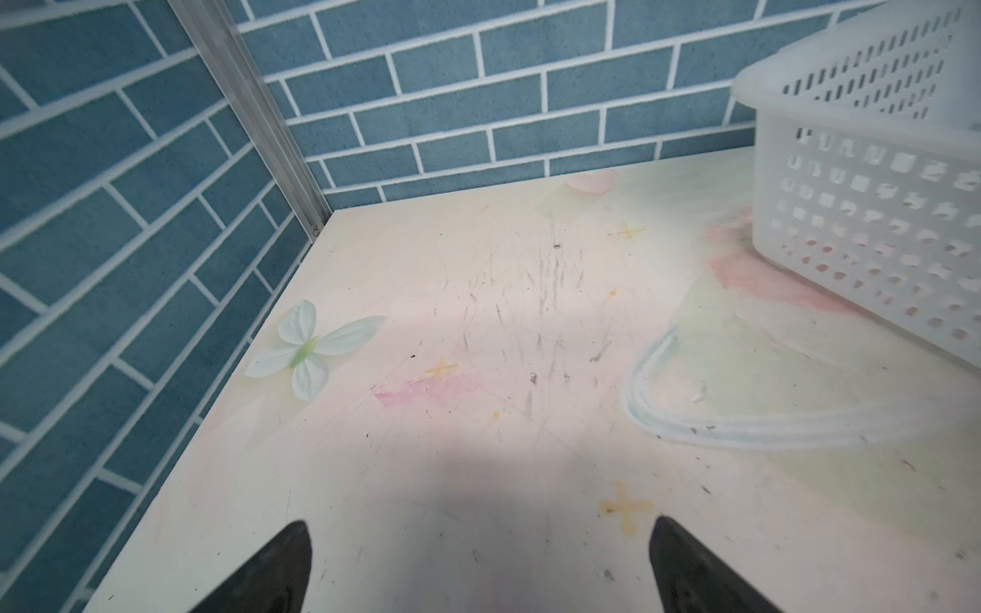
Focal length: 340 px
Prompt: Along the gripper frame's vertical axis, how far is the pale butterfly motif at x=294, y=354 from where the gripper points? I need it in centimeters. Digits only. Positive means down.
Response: 5.9

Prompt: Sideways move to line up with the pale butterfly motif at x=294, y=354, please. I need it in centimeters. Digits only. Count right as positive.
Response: -15.4

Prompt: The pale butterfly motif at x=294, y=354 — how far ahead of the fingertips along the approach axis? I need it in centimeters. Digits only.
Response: 18.5

